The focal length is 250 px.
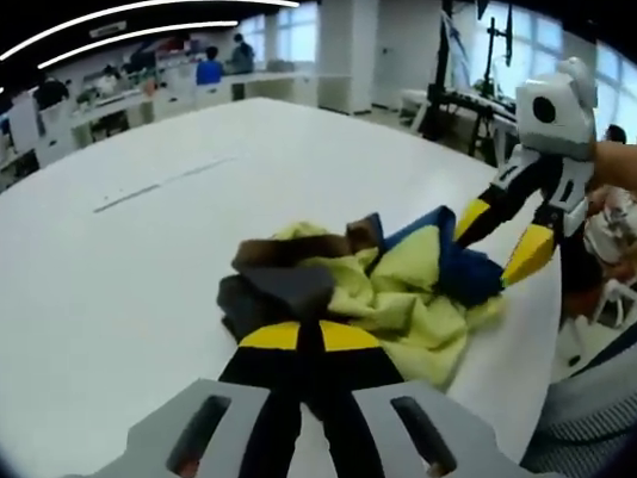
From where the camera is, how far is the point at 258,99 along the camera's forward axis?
970 mm

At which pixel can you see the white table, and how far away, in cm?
[156,268], 22.6 cm

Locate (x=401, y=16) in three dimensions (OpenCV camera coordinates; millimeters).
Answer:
(1520, -3806, 2930)

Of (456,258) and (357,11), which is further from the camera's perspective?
(357,11)

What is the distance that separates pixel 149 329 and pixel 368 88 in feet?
14.74

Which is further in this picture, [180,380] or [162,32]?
[162,32]

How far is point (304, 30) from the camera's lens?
3.51 meters

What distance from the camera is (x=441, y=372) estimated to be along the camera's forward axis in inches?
5.73

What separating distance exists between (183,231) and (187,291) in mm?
97

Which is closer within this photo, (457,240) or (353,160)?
(457,240)

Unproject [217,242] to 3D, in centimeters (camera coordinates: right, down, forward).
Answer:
(-11.1, 0.5, 26.4)

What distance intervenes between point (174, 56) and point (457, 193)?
5868 mm

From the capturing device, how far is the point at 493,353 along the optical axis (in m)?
0.16

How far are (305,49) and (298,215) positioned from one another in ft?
15.99

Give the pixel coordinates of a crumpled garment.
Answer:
(394, 292)

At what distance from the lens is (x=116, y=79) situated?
9.414ft

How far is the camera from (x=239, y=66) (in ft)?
10.03

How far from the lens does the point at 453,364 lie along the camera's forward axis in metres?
0.16

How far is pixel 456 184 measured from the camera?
401 millimetres
